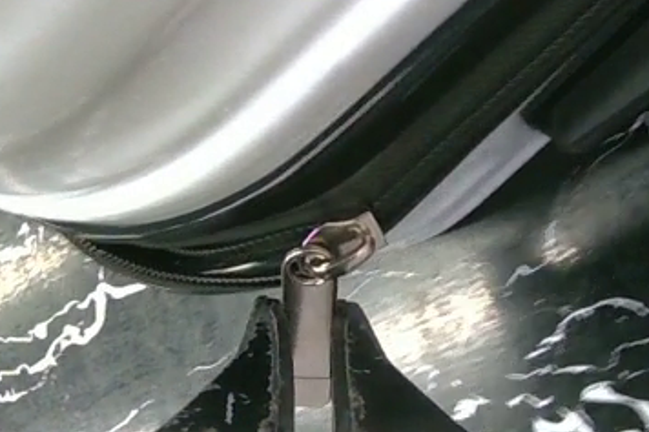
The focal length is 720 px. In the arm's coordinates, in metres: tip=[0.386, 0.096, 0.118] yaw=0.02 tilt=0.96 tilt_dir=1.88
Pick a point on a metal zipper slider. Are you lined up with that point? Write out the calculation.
Metal zipper slider: at (312, 316)
Going straight down, the gripper lands at: (443, 293)
Error right in the picture ≈ 0.006 m, after correcting for the viewing angle (in raw pixels, the point is left of the landing spot)
Error up in the picture ≈ 0.003 m
Picture right, in the arm's axes = (cos(yaw), sin(yaw)) = (cos(0.02), sin(0.02)) = (1.000, 0.020)
Picture up, in the arm's axes = (-sin(yaw), cos(yaw)) = (-0.020, 1.000)
Move = error right × picture right + error up × picture up = 0.006 × (1.000, 0.020) + 0.003 × (-0.020, 1.000) = (0.006, 0.003) m
Goal = tip + move = (0.386, 0.096) + (0.006, 0.003) = (0.392, 0.099) m
Distance to move = √(0.006² + 0.003²) = 0.007 m
Lined up (within 0.02 m)? 0.007 < 0.02, so yes
